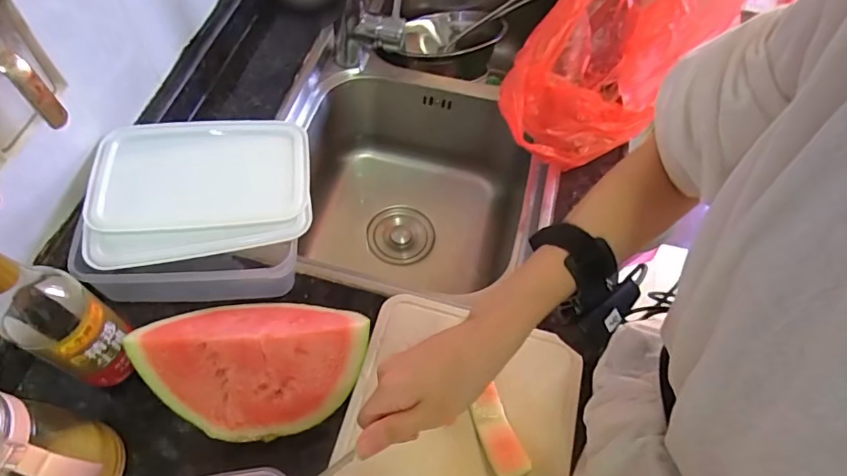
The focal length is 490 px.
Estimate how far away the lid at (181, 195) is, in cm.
53.3
